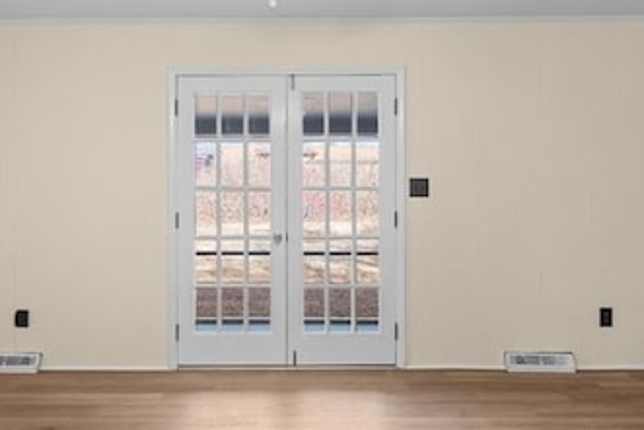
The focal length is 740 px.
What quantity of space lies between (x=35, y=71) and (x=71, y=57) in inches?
9.9

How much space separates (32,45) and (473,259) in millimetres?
3245

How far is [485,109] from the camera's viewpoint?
4.91 meters

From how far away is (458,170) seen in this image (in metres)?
4.91

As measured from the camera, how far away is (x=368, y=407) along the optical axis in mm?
4008

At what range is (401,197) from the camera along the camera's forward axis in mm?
4899

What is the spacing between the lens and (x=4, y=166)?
480 centimetres

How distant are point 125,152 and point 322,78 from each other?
4.56 feet

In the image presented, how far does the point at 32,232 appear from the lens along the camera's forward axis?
482 centimetres

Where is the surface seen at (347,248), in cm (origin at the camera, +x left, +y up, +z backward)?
(-16, -22, -493)

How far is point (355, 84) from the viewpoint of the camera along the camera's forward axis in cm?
490

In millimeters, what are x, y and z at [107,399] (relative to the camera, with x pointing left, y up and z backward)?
(1212, -1044, -4149)

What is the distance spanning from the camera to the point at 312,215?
491 centimetres

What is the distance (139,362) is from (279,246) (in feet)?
3.97

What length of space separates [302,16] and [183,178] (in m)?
1.31

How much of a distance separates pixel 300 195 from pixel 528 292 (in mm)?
1633

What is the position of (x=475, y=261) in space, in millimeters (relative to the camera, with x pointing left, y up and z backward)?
(-1009, -306, -4939)

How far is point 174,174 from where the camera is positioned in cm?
485
